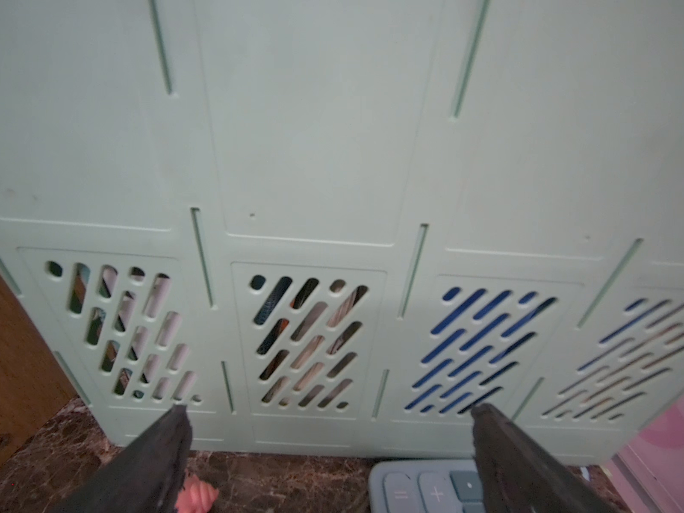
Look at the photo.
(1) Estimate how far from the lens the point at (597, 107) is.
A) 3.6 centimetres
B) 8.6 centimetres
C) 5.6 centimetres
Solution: B
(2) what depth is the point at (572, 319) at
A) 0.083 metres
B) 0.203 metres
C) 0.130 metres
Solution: C
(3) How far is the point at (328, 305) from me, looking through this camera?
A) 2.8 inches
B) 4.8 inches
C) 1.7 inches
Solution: B
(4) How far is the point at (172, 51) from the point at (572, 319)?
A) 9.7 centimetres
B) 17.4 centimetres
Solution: B
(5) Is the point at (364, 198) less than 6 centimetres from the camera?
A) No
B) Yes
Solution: A
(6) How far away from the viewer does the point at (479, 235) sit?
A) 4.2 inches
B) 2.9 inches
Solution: A
